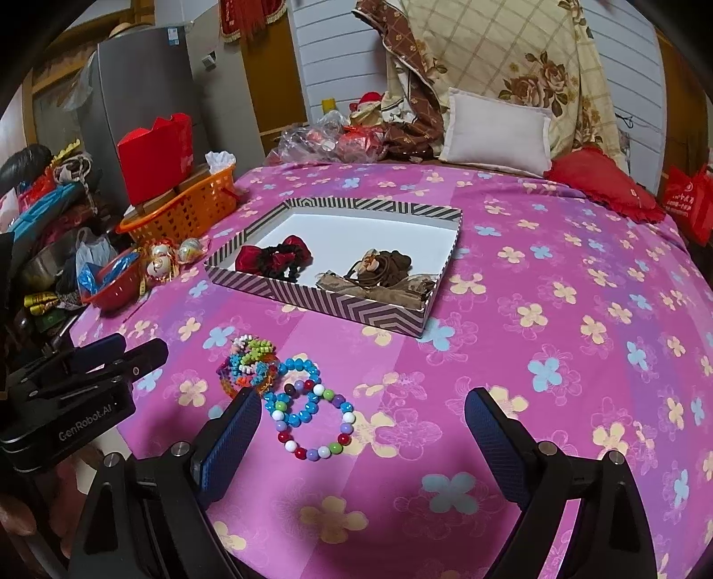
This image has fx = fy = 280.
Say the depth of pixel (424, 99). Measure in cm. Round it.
76 centimeters

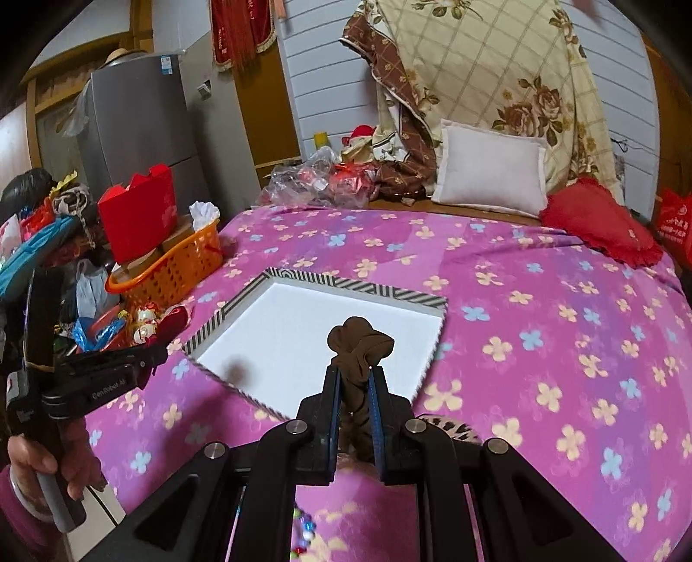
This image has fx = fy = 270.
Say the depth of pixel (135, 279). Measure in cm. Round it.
40 centimeters

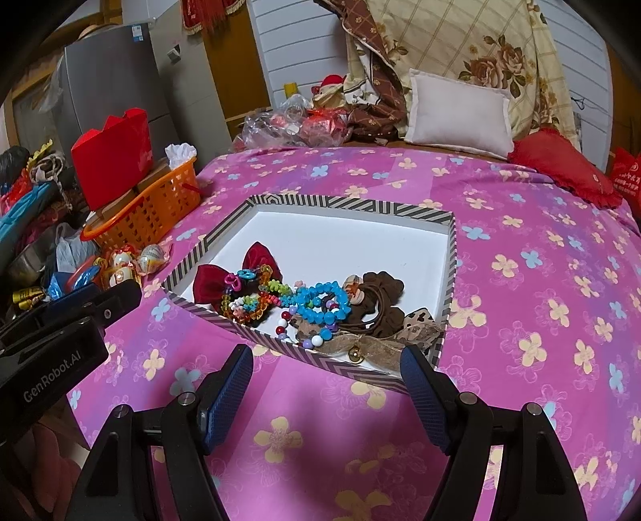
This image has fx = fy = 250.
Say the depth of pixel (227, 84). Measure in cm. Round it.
95 centimeters

